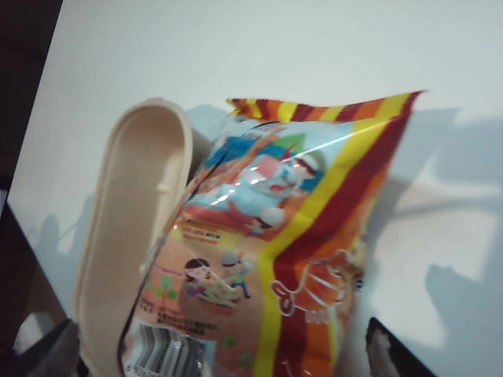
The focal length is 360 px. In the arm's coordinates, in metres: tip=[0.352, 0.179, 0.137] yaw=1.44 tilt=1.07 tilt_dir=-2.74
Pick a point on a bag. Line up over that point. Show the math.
Bag: pixel (291, 251)
Where the gripper would land: (341, 321)
Error right in the image ≈ -0.005 m
Error up in the image ≈ 0.025 m
Image right, in the arm's axes = (cos(yaw), sin(yaw)) = (cos(1.44), sin(1.44)) = (0.130, 0.991)
Image up, in the arm's axes = (-sin(yaw), cos(yaw)) = (-0.991, 0.130)
Move = error right × image right + error up × image up = -0.005 × (0.130, 0.991) + 0.025 × (-0.991, 0.130) = (-0.025, -0.002) m
Goal = tip + move = (0.352, 0.179) + (-0.025, -0.002) = (0.327, 0.177) m
Length of the move = √((-0.025)² + (-0.002)²) = 0.025 m
Lined up to begin with (within 0.02 m)? 0.025 ≥ 0.02, so no
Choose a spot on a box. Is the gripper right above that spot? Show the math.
Box: pixel (130, 236)
Where the gripper would land: (341, 321)
Error right in the image ≈ -0.194 m
Error up in the image ≈ 0.053 m
Image right, in the arm's axes = (cos(yaw), sin(yaw)) = (cos(1.44), sin(1.44)) = (0.130, 0.991)
Image up, in the arm's axes = (-sin(yaw), cos(yaw)) = (-0.991, 0.130)
Move = error right × image right + error up × image up = -0.194 × (0.130, 0.991) + 0.053 × (-0.991, 0.130) = (-0.078, -0.185) m
Goal = tip + move = (0.352, 0.179) + (-0.078, -0.185) = (0.274, -0.006) m
Length of the move = √((-0.078)² + (-0.185)²) = 0.201 m
Lined up (within 0.02 m)? 0.201 ≥ 0.02, so no
